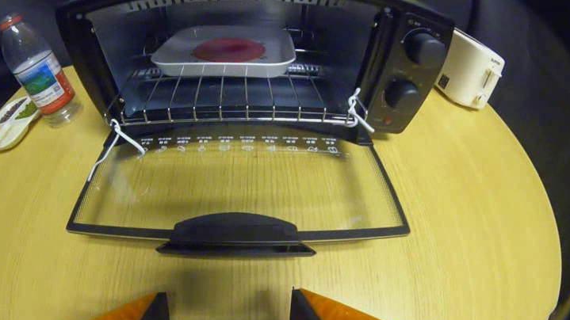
Find a black toaster oven and give the pixel. -> 413,68
What distance separates the point at 441,248 from the point at 60,211 (m)? -> 0.387 m
